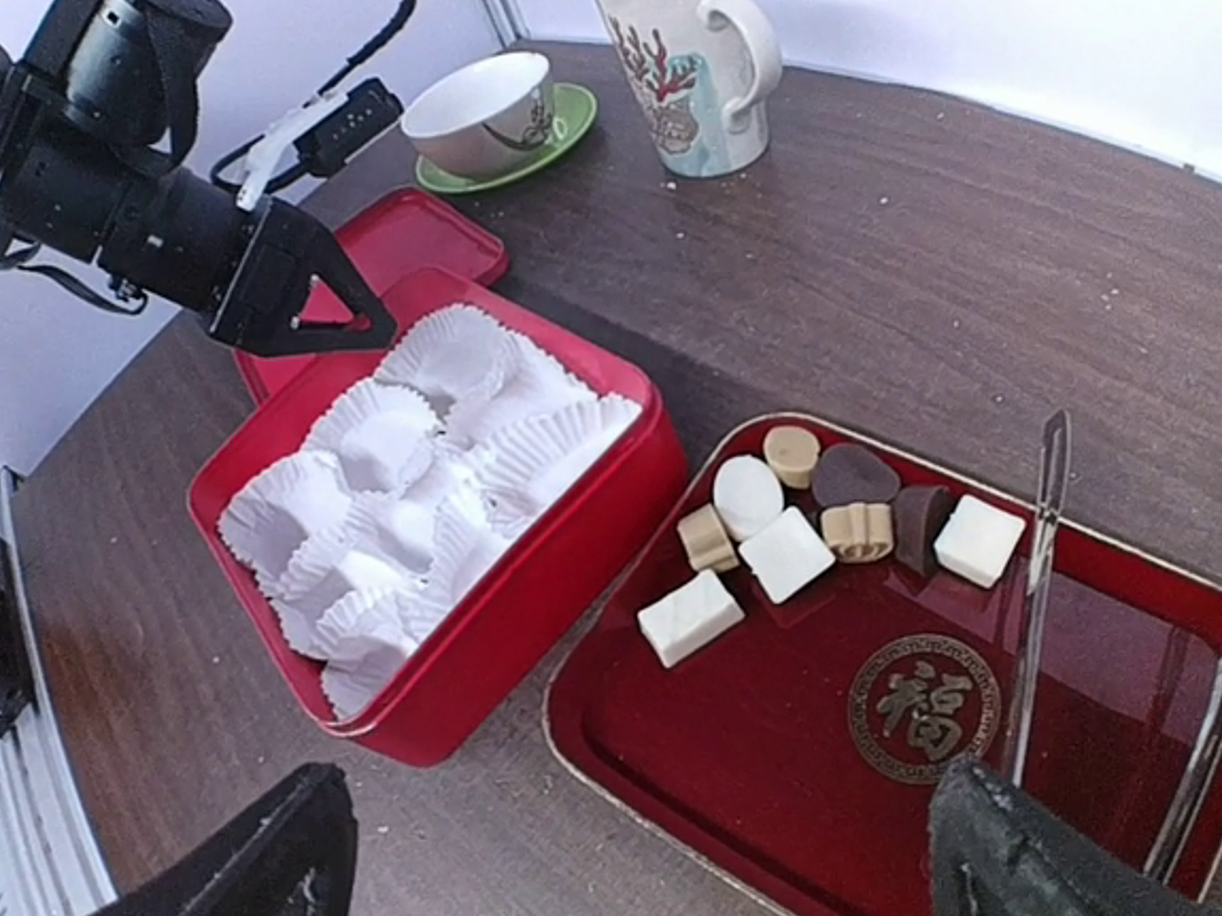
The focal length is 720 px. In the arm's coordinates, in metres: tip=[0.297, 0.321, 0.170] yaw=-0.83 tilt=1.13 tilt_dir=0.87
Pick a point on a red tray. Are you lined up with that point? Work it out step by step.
Red tray: at (787, 812)
Where the gripper would land if it went straight down: (760, 875)
Gap right in the image ≈ 0.010 m
Gap up in the image ≈ 0.022 m
Image right, in the arm's axes = (cos(yaw), sin(yaw)) = (cos(-0.83), sin(-0.83)) = (0.675, -0.738)
Image up, in the arm's axes = (-sin(yaw), cos(yaw)) = (0.738, 0.675)
Move = gap right × image right + gap up × image up = 0.010 × (0.675, -0.738) + 0.022 × (0.738, 0.675) = (0.023, 0.007) m
New position = tip + move = (0.297, 0.321) + (0.023, 0.007) = (0.320, 0.328) m
Length of the move = √(0.023² + 0.007²) = 0.024 m
Lined up (within 0.02 m)? 0.024 ≥ 0.02, so no
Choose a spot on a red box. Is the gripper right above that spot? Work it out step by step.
Red box: at (555, 577)
Where the gripper would land if it went straight down: (760, 875)
Gap right in the image ≈ -0.064 m
Gap up in the image ≈ 0.112 m
Image right, in the arm's axes = (cos(yaw), sin(yaw)) = (cos(-0.83), sin(-0.83)) = (0.675, -0.738)
Image up, in the arm's axes = (-sin(yaw), cos(yaw)) = (0.738, 0.675)
Move = gap right × image right + gap up × image up = -0.064 × (0.675, -0.738) + 0.112 × (0.738, 0.675) = (0.039, 0.123) m
New position = tip + move = (0.297, 0.321) + (0.039, 0.123) = (0.336, 0.444) m
Length of the move = √(0.039² + 0.123²) = 0.129 m
Lined up (within 0.02 m)? 0.129 ≥ 0.02, so no
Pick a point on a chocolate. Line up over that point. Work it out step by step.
Chocolate: at (787, 555)
Where the gripper would land if it went straight down: (760, 875)
Gap right in the image ≈ 0.021 m
Gap up in the image ≈ 0.113 m
Image right, in the arm's axes = (cos(yaw), sin(yaw)) = (cos(-0.83), sin(-0.83)) = (0.675, -0.738)
Image up, in the arm's axes = (-sin(yaw), cos(yaw)) = (0.738, 0.675)
Move = gap right × image right + gap up × image up = 0.021 × (0.675, -0.738) + 0.113 × (0.738, 0.675) = (0.098, 0.061) m
New position = tip + move = (0.297, 0.321) + (0.098, 0.061) = (0.395, 0.382) m
Length of the move = √(0.098² + 0.061²) = 0.115 m
Lined up already (within 0.02 m)? 0.115 ≥ 0.02, so no
